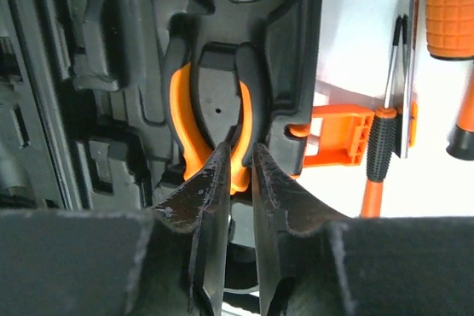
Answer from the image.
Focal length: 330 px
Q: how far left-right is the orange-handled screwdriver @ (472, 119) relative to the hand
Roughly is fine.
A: 119 mm right, roughly.
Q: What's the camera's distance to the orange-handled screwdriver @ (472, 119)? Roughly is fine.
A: Roughly 170 mm from the viewpoint.
